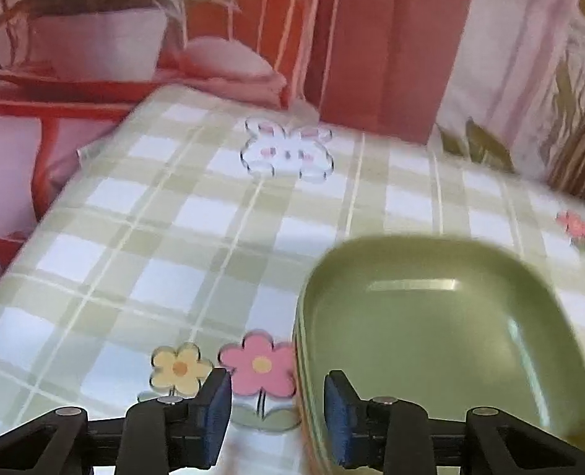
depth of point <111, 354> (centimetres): 21
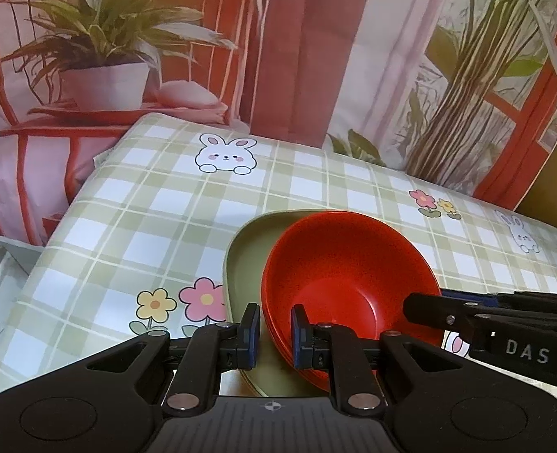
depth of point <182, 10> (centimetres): 28
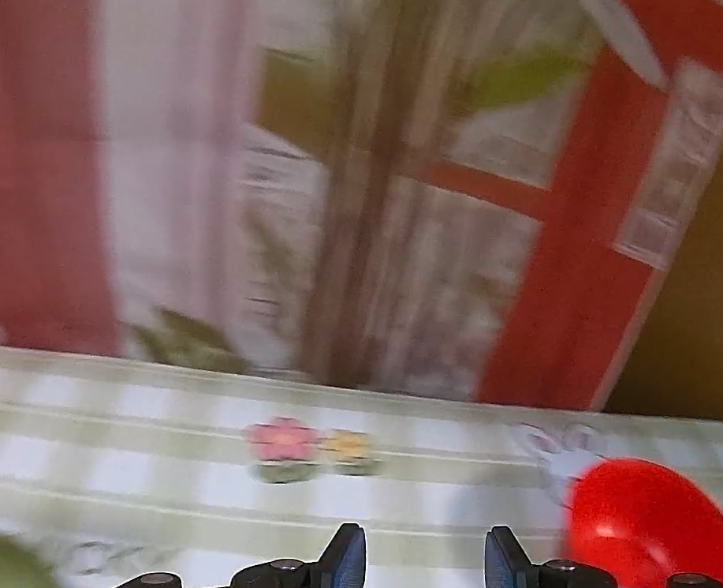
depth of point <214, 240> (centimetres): 38
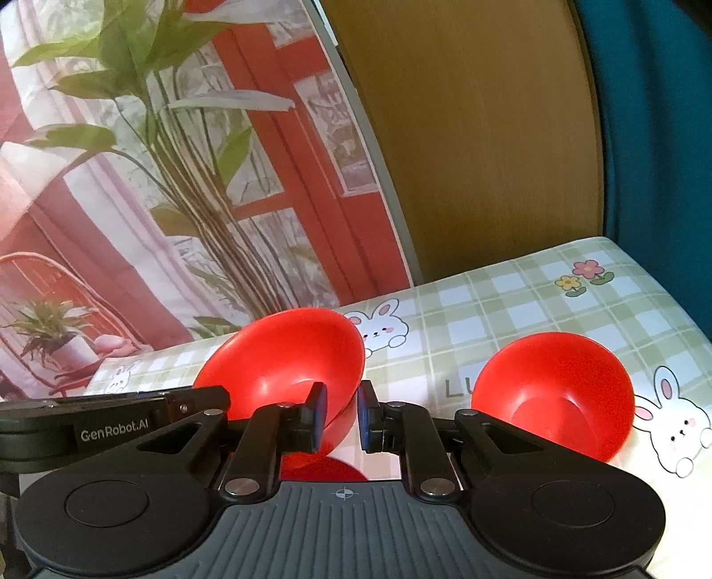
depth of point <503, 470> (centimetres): 6
